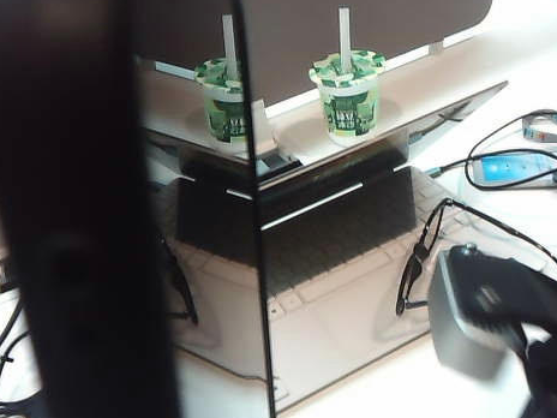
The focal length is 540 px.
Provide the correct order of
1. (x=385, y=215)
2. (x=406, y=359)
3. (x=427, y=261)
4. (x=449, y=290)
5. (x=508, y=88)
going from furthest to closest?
1. (x=508, y=88)
2. (x=385, y=215)
3. (x=427, y=261)
4. (x=406, y=359)
5. (x=449, y=290)

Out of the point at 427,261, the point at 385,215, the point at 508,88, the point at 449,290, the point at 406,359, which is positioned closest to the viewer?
the point at 449,290

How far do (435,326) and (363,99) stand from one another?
1.550ft

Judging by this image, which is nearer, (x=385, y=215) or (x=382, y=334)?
(x=382, y=334)

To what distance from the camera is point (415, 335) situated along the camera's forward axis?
17.73 inches

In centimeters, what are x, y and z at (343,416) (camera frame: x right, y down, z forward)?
(5.0, 15.9, 41.0)

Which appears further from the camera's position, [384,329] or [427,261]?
[427,261]

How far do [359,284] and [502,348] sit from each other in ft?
1.02

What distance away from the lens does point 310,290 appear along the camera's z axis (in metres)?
0.51

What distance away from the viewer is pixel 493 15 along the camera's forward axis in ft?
3.13

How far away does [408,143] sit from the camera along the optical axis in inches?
19.97

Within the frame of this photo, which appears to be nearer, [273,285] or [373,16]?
[273,285]

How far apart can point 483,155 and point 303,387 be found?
363 millimetres

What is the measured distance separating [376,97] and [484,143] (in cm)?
14.2

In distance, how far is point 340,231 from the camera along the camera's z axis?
568mm

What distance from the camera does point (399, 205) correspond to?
1.918ft

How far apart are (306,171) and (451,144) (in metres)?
0.34

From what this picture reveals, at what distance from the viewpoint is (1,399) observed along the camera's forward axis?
477 millimetres

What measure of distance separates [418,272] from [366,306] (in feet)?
0.20

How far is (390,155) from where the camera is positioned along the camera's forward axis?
526mm

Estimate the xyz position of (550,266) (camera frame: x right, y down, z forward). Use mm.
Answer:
(248, 52, 492)

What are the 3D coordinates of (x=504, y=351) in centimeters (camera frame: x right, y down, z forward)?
(8.3, 5.2, 19.6)

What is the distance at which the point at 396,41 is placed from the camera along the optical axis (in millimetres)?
811
